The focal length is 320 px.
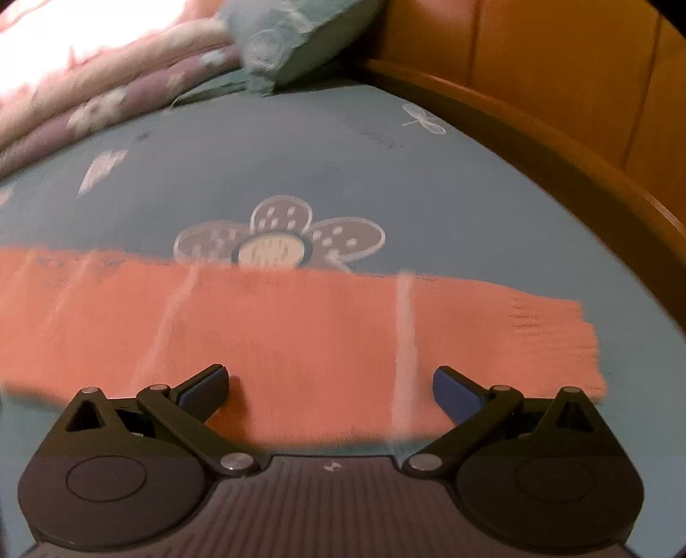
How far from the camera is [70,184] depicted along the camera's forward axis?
332mm

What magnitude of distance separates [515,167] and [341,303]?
1.003 feet

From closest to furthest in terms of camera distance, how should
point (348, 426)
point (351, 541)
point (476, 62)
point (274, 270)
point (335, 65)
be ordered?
point (351, 541), point (348, 426), point (274, 270), point (476, 62), point (335, 65)

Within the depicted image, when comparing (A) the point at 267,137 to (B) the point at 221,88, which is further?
(B) the point at 221,88

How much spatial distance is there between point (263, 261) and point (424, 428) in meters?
0.142

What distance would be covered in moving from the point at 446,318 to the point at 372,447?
79 mm

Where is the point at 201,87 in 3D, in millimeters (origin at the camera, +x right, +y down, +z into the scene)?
(-293, -465, 566)

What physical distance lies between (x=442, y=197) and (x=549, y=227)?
10.6cm

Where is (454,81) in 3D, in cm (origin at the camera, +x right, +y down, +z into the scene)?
(17.7, -30.8, 36.4)

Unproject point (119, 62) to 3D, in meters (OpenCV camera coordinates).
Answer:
(-0.491, -0.536, 0.465)

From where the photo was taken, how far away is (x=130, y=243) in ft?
0.743

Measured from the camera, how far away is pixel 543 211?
0.255m

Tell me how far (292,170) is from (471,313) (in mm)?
220

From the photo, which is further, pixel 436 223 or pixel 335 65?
pixel 335 65

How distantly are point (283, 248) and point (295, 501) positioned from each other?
18.6 centimetres

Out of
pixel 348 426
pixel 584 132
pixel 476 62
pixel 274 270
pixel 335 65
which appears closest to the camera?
pixel 348 426

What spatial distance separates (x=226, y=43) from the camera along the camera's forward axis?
0.546 meters

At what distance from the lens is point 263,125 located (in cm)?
39.3

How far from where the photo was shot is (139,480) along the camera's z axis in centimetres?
4.4

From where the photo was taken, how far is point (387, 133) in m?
0.361

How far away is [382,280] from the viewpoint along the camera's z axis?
0.597 feet

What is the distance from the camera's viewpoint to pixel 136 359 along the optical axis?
0.146 m

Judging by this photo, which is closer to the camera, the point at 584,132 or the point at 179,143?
the point at 584,132
